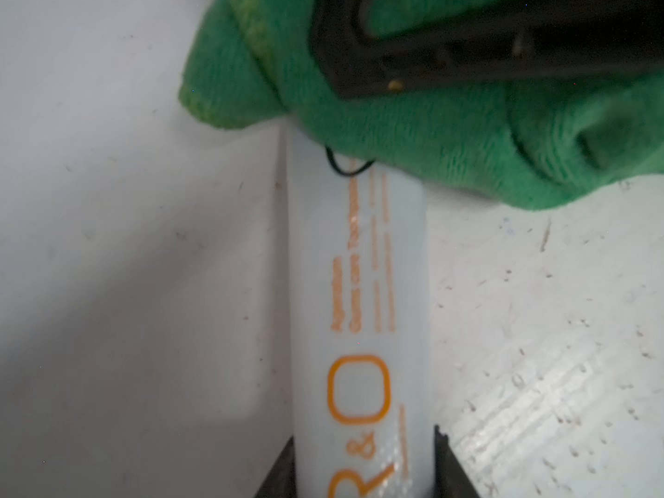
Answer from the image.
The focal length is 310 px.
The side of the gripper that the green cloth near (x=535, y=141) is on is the right.
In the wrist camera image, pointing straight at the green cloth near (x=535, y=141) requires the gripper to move up.
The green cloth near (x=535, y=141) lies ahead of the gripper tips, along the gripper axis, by 0.6 cm.
